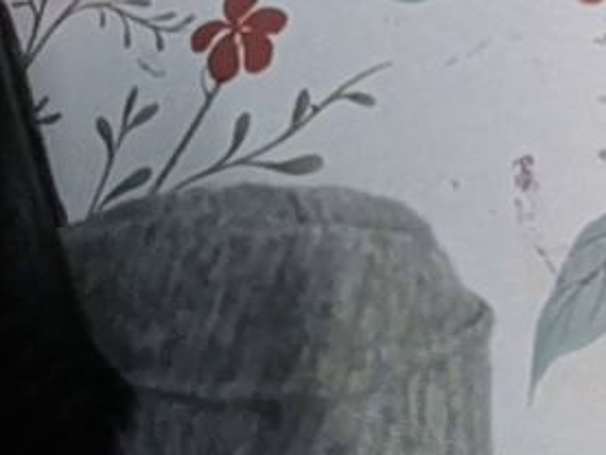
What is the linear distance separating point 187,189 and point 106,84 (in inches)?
1.13

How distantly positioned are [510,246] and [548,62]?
1.21 inches

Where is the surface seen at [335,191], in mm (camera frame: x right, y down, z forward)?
(5, -6, 117)

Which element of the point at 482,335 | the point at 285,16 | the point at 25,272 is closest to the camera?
the point at 25,272

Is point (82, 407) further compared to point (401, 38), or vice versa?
point (401, 38)

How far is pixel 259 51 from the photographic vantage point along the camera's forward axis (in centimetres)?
12.7

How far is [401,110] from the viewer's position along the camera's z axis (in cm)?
11.8

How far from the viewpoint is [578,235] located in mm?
105

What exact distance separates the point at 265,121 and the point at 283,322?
5.3cm

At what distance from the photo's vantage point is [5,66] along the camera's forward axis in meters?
0.070

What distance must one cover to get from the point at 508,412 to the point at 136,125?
80 millimetres

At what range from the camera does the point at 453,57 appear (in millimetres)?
117

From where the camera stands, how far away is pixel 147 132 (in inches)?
5.10

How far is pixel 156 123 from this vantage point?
13.0 cm

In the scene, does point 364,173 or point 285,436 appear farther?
point 364,173

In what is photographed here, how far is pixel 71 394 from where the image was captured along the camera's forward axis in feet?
0.235

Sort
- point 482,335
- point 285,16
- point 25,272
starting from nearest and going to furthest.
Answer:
point 25,272 < point 482,335 < point 285,16

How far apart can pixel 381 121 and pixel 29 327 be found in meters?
0.068

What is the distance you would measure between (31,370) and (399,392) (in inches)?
1.56

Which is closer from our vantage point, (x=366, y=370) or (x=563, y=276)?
(x=366, y=370)

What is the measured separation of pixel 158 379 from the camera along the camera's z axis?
7.9 centimetres

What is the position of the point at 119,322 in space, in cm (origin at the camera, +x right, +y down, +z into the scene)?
(-2.1, 1.1, 8.2)

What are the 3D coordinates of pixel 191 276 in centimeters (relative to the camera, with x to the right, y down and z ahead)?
(-1.2, 0.5, 8.2)
